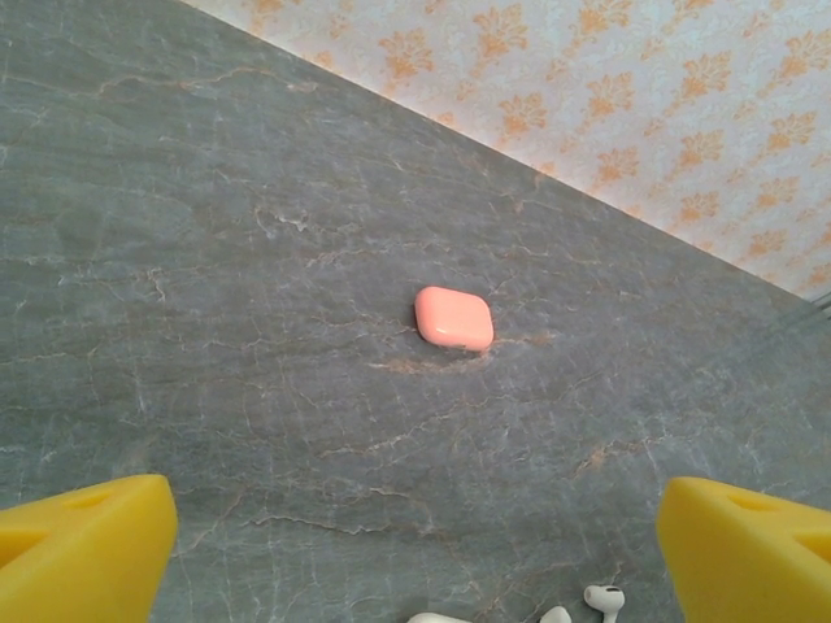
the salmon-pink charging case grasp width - 4.2 cm
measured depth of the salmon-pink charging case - 35.6 cm
